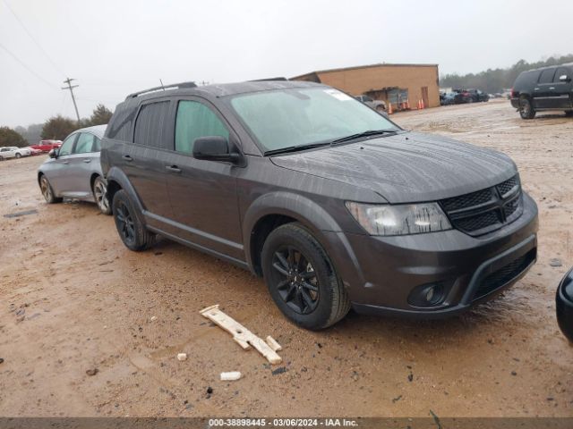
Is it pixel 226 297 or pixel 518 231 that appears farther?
pixel 226 297

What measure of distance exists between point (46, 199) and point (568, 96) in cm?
1512

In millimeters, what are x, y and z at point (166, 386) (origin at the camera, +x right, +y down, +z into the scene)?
(-757, 1092, 2924)

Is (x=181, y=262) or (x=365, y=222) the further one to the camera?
(x=181, y=262)

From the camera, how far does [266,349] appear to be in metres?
3.19

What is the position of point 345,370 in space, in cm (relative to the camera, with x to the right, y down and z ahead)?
(37, 99, 292)

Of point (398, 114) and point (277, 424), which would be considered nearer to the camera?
point (277, 424)

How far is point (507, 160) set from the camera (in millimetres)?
3352

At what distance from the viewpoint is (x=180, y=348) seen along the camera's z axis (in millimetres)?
3367

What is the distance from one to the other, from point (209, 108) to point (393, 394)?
2641 mm

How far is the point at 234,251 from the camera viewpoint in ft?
12.5

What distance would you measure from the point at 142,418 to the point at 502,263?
91.4 inches

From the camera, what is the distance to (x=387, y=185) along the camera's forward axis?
109 inches

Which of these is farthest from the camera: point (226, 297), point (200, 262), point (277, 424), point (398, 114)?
point (398, 114)

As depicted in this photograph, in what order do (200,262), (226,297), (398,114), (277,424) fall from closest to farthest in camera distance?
(277,424) < (226,297) < (200,262) < (398,114)

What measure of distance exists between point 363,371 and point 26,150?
47.9 metres

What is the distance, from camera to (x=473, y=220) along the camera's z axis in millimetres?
2777

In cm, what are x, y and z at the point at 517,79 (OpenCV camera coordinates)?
(808, -473, 1611)

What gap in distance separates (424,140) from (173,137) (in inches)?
90.8

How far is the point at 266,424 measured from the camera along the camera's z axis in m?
2.51

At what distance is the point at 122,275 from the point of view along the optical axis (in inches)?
197

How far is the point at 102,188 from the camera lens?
7961 millimetres

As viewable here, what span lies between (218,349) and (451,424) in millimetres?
1635
